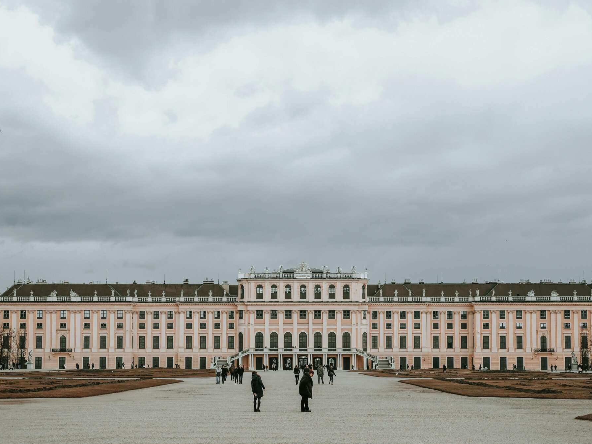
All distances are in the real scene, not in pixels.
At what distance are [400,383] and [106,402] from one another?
90.1 feet

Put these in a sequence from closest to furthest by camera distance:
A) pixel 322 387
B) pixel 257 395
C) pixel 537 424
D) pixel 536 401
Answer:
pixel 537 424, pixel 257 395, pixel 536 401, pixel 322 387

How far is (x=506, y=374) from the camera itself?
75097 mm

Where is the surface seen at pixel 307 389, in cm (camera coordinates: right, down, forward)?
(40, 589, 2654)

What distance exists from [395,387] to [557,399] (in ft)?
47.8

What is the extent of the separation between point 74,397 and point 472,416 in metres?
19.5

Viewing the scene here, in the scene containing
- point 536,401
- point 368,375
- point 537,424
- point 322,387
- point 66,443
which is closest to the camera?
point 66,443

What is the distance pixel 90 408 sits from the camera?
27.6 m

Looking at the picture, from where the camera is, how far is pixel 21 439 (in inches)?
691

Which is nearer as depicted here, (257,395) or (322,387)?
(257,395)

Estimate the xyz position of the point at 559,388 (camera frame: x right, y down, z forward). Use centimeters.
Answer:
(1520, 961, 4332)

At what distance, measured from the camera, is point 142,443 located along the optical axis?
672 inches

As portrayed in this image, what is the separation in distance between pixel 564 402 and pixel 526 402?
1.56m

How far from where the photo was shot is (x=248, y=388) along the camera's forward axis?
155ft

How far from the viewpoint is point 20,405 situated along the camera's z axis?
2928 cm

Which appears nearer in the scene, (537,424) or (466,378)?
(537,424)

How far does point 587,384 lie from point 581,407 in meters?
21.4

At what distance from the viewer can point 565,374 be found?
77.9 m

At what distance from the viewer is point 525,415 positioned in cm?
2488

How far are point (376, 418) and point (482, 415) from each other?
150 inches

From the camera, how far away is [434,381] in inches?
2207

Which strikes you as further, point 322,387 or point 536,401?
point 322,387

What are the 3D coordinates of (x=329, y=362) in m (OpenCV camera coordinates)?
(2.79, 11.54, 61.99)
